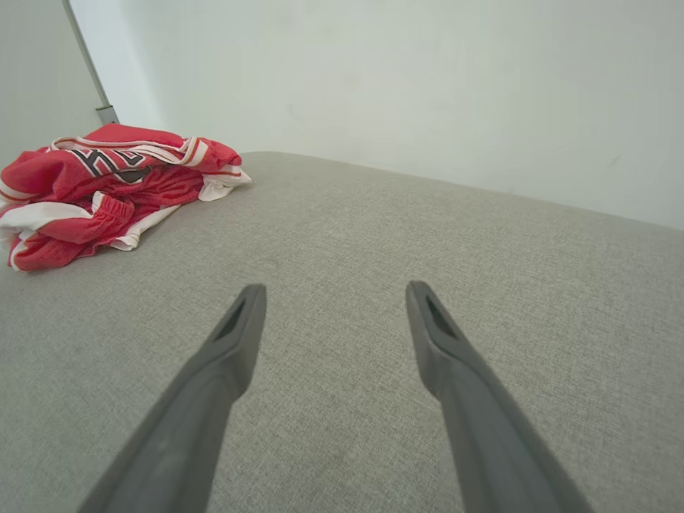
Query: Of the surface at (x=672, y=343) and the surface at (x=297, y=482), which one is farther from the camera?
Result: the surface at (x=672, y=343)
Query: What is the Euclidean distance between the surface at (x=6, y=367) and the surface at (x=427, y=405) in mm?
Result: 302 mm
Query: Compare the depth of the surface at (x=427, y=405) and the surface at (x=247, y=113); which is closer to the camera?
Result: the surface at (x=427, y=405)
Query: distance camera the surface at (x=6, y=367)
I need it in mm.
Result: 252 mm
Query: Can you tell how far the surface at (x=74, y=452) is from the camera in mm?
Result: 192 mm
Query: What's the camera depth reading for the surface at (x=245, y=273) in mm?
Result: 281 mm
Query: What distance separates the surface at (x=245, y=273) from the surface at (x=74, y=452) in mm?
Result: 150 mm
